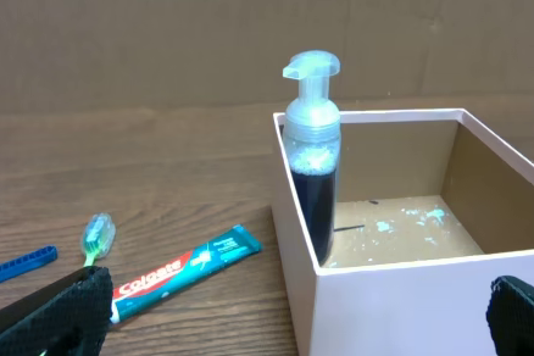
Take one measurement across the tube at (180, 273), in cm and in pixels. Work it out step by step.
Actual size ≈ 2.3 cm
Edge pixels: (173, 260), (187, 287)
Size in the image = √((187 − 173)² + (287 − 260)²) = 30 px
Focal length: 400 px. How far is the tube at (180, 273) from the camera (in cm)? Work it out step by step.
Depth = focal length × actual size / size in the image = 400 × 2.3 / 30 = 30.7 cm
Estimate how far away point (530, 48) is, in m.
0.69
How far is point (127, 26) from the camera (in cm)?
52.7
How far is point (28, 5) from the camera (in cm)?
49.0
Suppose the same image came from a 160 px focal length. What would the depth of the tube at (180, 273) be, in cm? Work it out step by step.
Depth = focal length × actual size / size in the image = 160 × 2.3 / 30 = 12.3 cm
